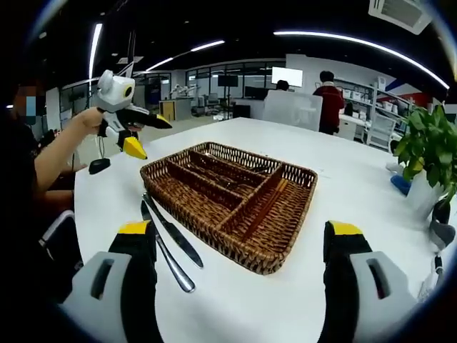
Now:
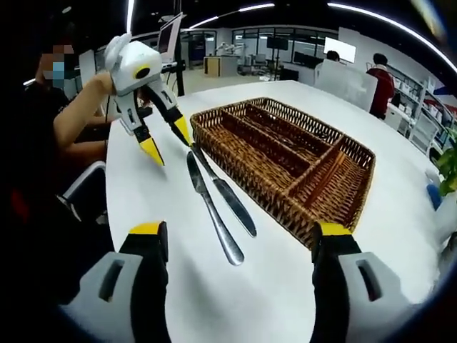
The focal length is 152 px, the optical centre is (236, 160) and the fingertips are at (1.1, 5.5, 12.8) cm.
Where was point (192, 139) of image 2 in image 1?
[144, 189]
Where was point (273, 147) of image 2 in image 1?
[211, 189]
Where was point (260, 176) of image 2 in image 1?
[195, 216]
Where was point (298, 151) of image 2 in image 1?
[238, 187]
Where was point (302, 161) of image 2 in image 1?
[236, 197]
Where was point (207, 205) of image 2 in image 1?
[159, 245]
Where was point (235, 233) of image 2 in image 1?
[184, 266]
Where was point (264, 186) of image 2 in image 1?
[200, 224]
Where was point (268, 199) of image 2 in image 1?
[207, 234]
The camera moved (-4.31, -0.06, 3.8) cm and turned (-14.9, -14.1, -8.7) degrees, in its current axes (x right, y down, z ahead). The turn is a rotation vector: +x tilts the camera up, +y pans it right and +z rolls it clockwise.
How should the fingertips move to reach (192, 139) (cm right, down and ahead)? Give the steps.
Match in image 1: (144, 189)
Lens distortion: too large to triangulate
Estimated depth ≈ 33.3 cm
Right of the camera ≈ -9.9 cm
Down from the camera ≈ -4.7 cm
Offset = (right, down, depth) - fingertips = (-9.9, -4.7, 33.3) - (1.1, 5.5, 12.8) = (-11.0, -10.2, 20.5) cm
If I closed now, would that point be between the fingertips? no
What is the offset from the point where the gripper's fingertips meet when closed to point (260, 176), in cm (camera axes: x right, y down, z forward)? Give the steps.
Match in image 1: (195, 216)
Lens distortion: too large to triangulate
Estimated depth ≈ 18.4 cm
Right of the camera = (x - centre x) · depth / focal length = (260 - 236) · 18.4 / 152 = 2.9 cm
Down from the camera = (y - centre y) · depth / focal length = (176 - 160) · 18.4 / 152 = 1.9 cm
Offset = (right, down, depth) - fingertips = (2.9, 1.9, 18.4) - (1.1, 5.5, 12.8) = (1.8, -3.6, 5.6) cm
If I closed now, would that point be between the fingertips? no
